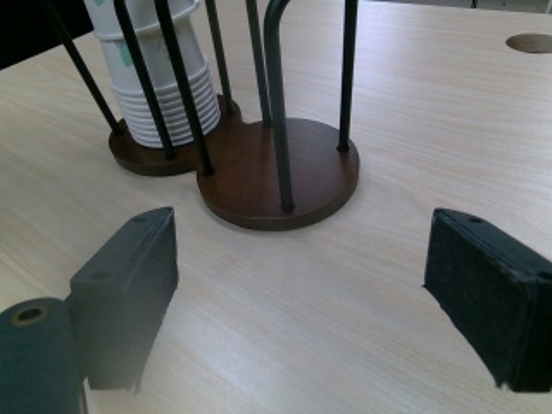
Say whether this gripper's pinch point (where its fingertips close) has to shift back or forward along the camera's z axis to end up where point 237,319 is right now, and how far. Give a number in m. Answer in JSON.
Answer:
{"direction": "forward", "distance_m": 0.067}

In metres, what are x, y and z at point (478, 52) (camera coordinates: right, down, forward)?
(0.192, -0.147, 0.357)

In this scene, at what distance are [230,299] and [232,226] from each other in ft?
0.166

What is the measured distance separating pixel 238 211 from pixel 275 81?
0.085 meters

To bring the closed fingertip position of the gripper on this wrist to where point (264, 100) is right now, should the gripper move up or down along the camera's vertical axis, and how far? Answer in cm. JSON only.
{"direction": "up", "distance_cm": 8.2}

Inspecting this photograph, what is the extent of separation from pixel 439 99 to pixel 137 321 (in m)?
0.303

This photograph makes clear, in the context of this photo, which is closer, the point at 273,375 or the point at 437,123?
the point at 273,375

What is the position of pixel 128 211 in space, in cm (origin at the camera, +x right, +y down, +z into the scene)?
(-9.8, 0.3, 24.6)

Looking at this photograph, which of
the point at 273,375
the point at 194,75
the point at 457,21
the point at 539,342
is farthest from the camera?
the point at 457,21

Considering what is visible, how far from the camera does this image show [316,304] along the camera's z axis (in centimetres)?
18.1

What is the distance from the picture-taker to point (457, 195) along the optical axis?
22.4 centimetres

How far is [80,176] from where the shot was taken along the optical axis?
11.04 inches

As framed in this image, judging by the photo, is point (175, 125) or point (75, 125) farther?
point (75, 125)

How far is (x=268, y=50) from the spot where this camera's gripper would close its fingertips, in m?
0.078

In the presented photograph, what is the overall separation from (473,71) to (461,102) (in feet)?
0.188

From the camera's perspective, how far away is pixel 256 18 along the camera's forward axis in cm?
23.1

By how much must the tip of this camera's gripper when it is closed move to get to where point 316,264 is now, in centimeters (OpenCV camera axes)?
(1.5, 2.4, 8.6)

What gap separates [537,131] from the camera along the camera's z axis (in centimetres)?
26.0

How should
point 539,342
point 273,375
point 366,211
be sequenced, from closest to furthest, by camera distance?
1. point 539,342
2. point 273,375
3. point 366,211

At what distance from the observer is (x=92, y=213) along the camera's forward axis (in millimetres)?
248

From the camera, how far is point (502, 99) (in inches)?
11.60

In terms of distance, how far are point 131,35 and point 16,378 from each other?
0.203 metres

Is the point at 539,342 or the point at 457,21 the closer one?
the point at 539,342

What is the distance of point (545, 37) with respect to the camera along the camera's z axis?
36.6cm

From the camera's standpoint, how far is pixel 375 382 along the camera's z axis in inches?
6.00

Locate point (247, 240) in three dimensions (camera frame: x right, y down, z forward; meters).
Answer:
(-0.016, 0.019, 0.215)

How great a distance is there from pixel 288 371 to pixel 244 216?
89 mm
